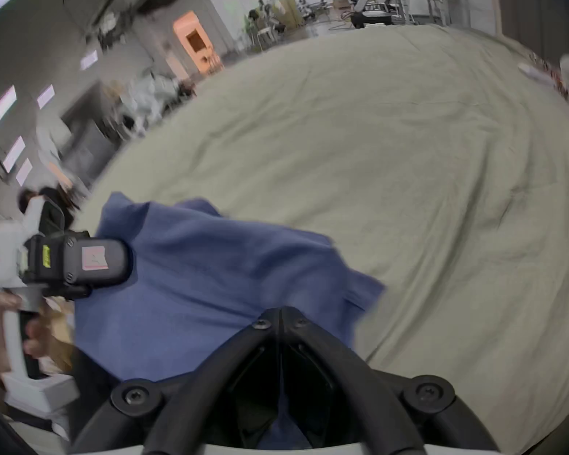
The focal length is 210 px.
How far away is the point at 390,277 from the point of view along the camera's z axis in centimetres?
11.7

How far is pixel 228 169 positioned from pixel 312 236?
159 mm

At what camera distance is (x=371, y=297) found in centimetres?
11.7

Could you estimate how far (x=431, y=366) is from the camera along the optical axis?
80mm

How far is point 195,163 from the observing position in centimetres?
30.2

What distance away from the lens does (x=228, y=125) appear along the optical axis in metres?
0.33

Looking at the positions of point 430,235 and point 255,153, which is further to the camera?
point 255,153

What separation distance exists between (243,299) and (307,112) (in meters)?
0.24

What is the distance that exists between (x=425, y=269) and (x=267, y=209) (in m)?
0.14

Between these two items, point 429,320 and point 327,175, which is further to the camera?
point 327,175

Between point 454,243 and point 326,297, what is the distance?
0.09 m

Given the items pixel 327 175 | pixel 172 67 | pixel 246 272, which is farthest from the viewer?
pixel 172 67

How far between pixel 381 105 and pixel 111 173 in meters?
1.04

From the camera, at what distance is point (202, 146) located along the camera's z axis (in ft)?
1.07

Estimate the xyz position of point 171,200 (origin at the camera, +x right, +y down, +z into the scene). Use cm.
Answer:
(-16.6, -3.9, 27.4)

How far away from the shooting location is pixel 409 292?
107mm

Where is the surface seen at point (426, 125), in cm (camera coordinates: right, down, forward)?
(14.8, -10.4, 16.4)

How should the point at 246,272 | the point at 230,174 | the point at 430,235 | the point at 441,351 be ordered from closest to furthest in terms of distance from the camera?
the point at 441,351 < the point at 430,235 < the point at 246,272 < the point at 230,174

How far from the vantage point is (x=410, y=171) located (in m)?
0.15

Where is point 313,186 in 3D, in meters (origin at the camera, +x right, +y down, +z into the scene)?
(0.026, -0.036, 0.179)

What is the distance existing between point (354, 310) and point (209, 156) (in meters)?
0.28

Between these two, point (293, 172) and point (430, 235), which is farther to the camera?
point (293, 172)

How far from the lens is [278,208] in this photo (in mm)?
182
